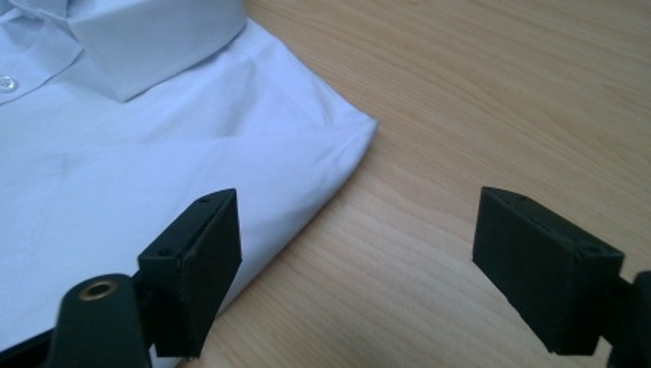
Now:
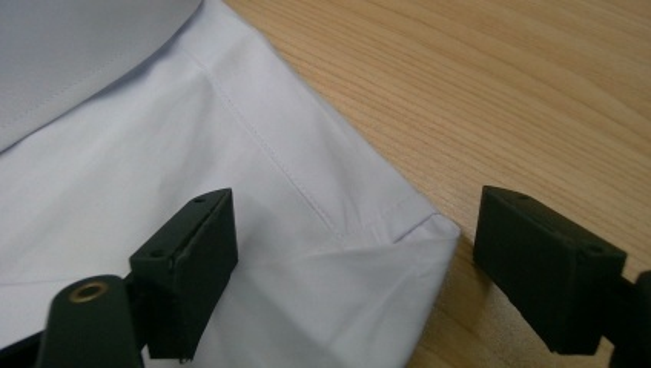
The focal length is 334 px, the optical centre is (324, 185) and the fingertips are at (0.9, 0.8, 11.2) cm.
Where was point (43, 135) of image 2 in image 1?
[158, 88]
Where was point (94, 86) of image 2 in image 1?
[186, 65]
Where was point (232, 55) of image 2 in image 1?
[265, 51]
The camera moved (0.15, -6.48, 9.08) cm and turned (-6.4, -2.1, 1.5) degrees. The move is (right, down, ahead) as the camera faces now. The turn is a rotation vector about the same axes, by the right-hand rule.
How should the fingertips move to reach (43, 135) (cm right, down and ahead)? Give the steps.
In image 1: (158, 88)
Lens distortion: small
Corrected for the turn = (158, 88) rotated by (6.4, 2.1, -1.5) degrees = (164, 53)
Shift in x = 164 - 43 = 121 px
Pixels from centre = 164 - 324 = -160 px
Depth = (focal length · move right - pixels from centre · move ahead) / shift = (334 · 0.15 - (-160) · 9.08) / 121 = (50.1 - (-1452.8)) / 121 = 1502.9 / 121 = 12.4 cm
Right of the camera = (x - centre x) · depth / focal length = (43 - 324) · 12.4 / 334 = -10.4 cm
Down from the camera = (y - centre y) · depth / focal length = (135 - 185) · 12.4 / 334 = -1.9 cm
Offset = (right, down, depth) - fingertips = (-10.4, -1.9, 12.4) - (0.9, 0.8, 11.2) = (-11.3, -2.7, 1.2) cm
Between the fingers? no
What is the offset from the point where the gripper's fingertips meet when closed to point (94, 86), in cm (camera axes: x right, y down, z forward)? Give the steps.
In image 1: (186, 65)
Lens distortion: small
Corrected for the turn = (186, 65) rotated by (6.4, 2.1, -1.5) degrees = (190, 27)
Shift in x = 190 - 94 = 96 px
Pixels from centre = 190 - 324 = -134 px
Depth = (focal length · move right - pixels from centre · move ahead) / shift = (334 · 0.15 - (-134) · 9.08) / 96 = (50.1 - (-1216.72)) / 96 = 1266.82 / 96 = 13.2 cm
Right of the camera = (x - centre x) · depth / focal length = (94 - 324) · 13.2 / 334 = -9.1 cm
Down from the camera = (y - centre y) · depth / focal length = (86 - 185) · 13.2 / 334 = -3.9 cm
Offset = (right, down, depth) - fingertips = (-9.1, -3.9, 13.2) - (0.9, 0.8, 11.2) = (-10.0, -4.7, 2.0) cm
Between the fingers? no
